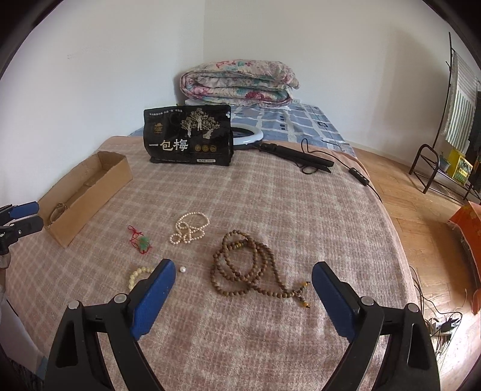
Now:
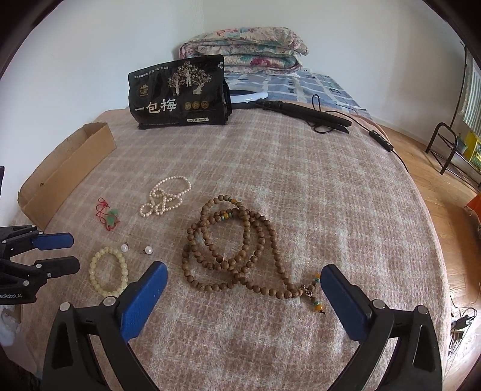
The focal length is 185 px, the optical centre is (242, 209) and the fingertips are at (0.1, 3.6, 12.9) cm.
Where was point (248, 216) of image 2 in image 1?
[255, 245]
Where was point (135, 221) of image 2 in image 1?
[166, 247]
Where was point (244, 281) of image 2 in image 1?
[256, 288]
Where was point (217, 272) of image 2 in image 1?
[236, 283]
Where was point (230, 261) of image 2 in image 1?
[246, 275]
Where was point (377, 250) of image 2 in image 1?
[347, 266]
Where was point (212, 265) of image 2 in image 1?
[233, 278]
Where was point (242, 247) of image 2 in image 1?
[253, 266]
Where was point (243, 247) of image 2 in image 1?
[253, 266]
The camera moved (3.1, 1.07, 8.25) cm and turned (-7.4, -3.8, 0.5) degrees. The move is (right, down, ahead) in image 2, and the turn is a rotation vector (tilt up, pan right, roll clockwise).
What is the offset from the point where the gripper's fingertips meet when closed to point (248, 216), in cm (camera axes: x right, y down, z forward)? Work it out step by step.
In image 1: (255, 245)
Lens distortion: small
Without the rotation = (255, 245) rotated by (7.4, 3.8, -0.5) degrees = (267, 221)
Shift in x = 267 - 248 = 19 px
Pixels from centre = 267 - 242 = 25 px
Depth = (focal length × move right - pixels from centre × move ahead) / shift = (185 × 3.1 - 25 × 8.25) / 19 = (573.5 - 206.25) / 19 = 367.25 / 19 = 19.3 cm
Right of the camera = (x - centre x) × depth / focal length = (248 - 242) × 19.3 / 185 = 0.6 cm
Down from the camera = (y - centre y) × depth / focal length = (216 - 209) × 19.3 / 185 = 0.7 cm
From the fingertips = (right, down, depth) - fingertips = (0.6, 0.7, 19.3) - (0.1, 3.6, 12.9) = (0.5, -2.9, 6.4) cm
Between the fingers? no
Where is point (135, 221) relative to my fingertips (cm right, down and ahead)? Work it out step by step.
In image 1: (166, 247)
Lens distortion: too large to triangulate
Depth by eye ≈ 19.9 cm
Right of the camera ≈ -13.1 cm
Down from the camera ≈ 1.5 cm
From the fingertips = (right, down, depth) - fingertips = (-13.1, 1.5, 19.9) - (0.1, 3.6, 12.9) = (-13.2, -2.1, 7.0) cm
Between the fingers? no
